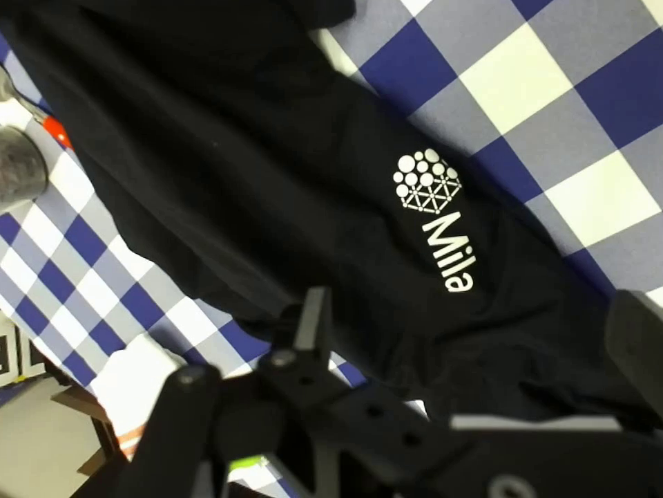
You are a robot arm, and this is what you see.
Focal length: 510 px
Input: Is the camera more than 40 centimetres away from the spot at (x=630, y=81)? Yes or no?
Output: no
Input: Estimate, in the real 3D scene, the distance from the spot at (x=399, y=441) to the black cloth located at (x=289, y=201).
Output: about 21.1 centimetres
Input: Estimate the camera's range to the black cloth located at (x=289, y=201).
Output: about 28.3 centimetres
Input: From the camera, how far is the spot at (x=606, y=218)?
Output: about 26.6 centimetres
